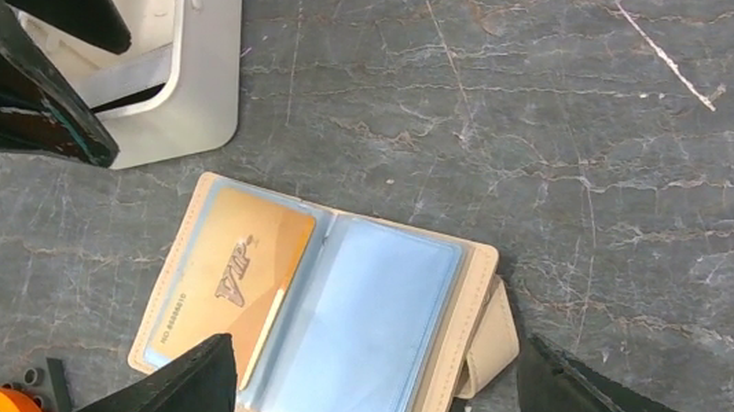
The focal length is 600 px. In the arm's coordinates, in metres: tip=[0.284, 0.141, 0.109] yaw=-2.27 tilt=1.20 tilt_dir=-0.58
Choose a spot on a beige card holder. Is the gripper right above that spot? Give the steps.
Beige card holder: pixel (476, 341)
Spot straight below the gripper: (446, 382)
Offset right in the picture ≈ 0.012 m
Offset up in the picture ≈ 0.015 m
Picture right, in the arm's axes = (cos(yaw), sin(yaw)) = (cos(-2.27), sin(-2.27)) = (-0.644, -0.765)
Picture up, in the arm's axes = (-sin(yaw), cos(yaw)) = (0.765, -0.644)
Move = offset right × picture right + offset up × picture up = 0.012 × (-0.644, -0.765) + 0.015 × (0.765, -0.644) = (0.004, -0.019) m
New position = tip + move = (0.284, 0.141) + (0.004, -0.019) = (0.288, 0.122) m
Distance to move = √(0.004² + (-0.019)²) = 0.019 m
Lined up (within 0.02 m)? 0.019 < 0.02, so yes
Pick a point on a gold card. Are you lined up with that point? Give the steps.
Gold card: pixel (249, 241)
Spot straight below the gripper: (446, 382)
Offset right in the picture ≈ -0.092 m
Offset up in the picture ≈ 0.069 m
Picture right, in the arm's axes = (cos(yaw), sin(yaw)) = (cos(-2.27), sin(-2.27)) = (-0.644, -0.765)
Picture up, in the arm's axes = (-sin(yaw), cos(yaw)) = (0.765, -0.644)
Move = offset right × picture right + offset up × picture up = -0.092 × (-0.644, -0.765) + 0.069 × (0.765, -0.644) = (0.112, 0.026) m
New position = tip + move = (0.284, 0.141) + (0.112, 0.026) = (0.396, 0.167) m
Distance to move = √(0.112² + 0.026²) = 0.115 m
Lined up (within 0.02 m)? 0.115 ≥ 0.02, so no
